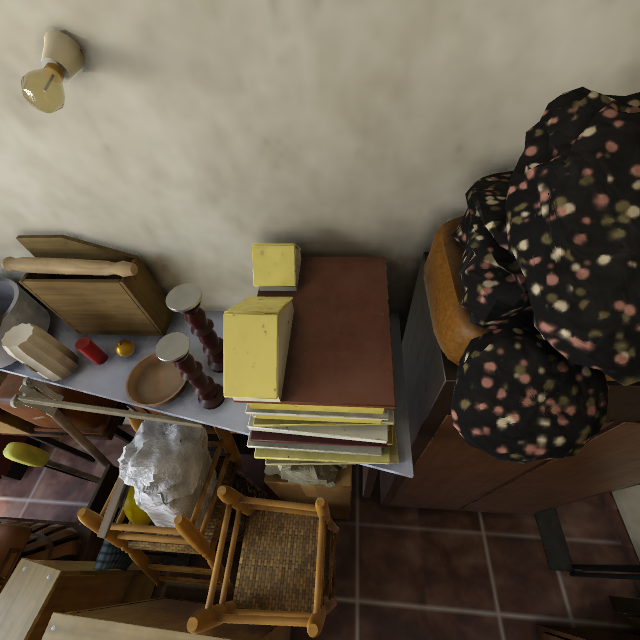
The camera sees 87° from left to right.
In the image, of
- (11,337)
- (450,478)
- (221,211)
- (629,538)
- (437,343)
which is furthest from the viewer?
(629,538)

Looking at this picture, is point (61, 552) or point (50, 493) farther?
point (50, 493)

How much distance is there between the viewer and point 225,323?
23.54 inches

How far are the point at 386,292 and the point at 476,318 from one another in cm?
25.9

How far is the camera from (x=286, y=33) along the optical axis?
1.703ft

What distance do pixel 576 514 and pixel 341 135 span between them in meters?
2.25

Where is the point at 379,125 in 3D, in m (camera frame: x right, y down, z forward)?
(0.110, -0.360, 0.617)

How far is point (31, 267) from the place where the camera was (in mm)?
880

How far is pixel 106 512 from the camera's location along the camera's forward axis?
1.02 metres

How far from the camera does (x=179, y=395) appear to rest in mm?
936

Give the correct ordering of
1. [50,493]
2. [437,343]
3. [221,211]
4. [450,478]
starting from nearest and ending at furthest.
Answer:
[437,343]
[221,211]
[450,478]
[50,493]

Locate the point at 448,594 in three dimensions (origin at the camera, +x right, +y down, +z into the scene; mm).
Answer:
(629, 1344, 1633)

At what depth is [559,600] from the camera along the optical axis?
1.59 meters

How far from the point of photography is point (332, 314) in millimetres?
748

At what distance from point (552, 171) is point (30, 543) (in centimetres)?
219.3

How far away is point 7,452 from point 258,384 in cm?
139.3

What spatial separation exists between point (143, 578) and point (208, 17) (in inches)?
91.11

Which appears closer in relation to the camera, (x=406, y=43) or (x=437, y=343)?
(x=406, y=43)

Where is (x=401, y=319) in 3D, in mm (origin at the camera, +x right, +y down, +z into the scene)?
(265, -2, 1085)

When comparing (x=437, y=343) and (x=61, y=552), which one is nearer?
(x=437, y=343)

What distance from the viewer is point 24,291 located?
104.4 cm

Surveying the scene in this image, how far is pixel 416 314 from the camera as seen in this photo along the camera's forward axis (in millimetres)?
923

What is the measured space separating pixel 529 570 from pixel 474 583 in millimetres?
287
